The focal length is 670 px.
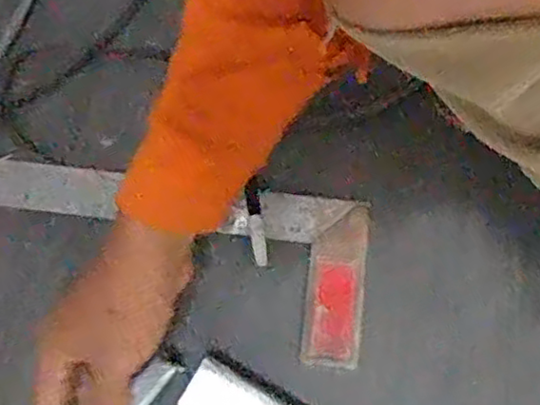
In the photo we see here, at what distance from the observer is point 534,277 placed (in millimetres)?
498

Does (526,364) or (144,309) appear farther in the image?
(526,364)

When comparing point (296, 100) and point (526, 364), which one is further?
point (526, 364)

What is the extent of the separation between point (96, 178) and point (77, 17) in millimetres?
146

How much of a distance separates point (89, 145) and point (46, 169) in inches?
1.54

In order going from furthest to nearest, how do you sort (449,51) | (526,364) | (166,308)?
1. (526,364)
2. (166,308)
3. (449,51)

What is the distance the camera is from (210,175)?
0.373 meters

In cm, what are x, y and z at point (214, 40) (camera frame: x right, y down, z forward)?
(-2.8, -8.1, 33.6)

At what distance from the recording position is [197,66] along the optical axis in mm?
345

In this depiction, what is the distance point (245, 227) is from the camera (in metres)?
0.494

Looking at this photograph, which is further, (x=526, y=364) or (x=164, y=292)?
(x=526, y=364)

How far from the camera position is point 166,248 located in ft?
1.248

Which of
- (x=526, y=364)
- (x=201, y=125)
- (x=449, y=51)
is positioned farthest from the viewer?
(x=526, y=364)

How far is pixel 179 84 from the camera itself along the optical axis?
353 mm

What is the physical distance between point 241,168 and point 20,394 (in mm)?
238

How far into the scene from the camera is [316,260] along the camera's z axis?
1.616 feet

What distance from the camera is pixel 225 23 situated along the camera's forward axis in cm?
33.2

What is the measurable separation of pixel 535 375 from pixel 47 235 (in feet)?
1.222

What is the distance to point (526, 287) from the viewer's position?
0.498 meters

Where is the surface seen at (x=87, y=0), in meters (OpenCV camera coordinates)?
(-0.153, -0.170, 0.566)

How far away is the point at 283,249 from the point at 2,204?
21.4 centimetres

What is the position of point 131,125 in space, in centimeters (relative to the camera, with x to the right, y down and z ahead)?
(-11.1, -6.2, 53.7)
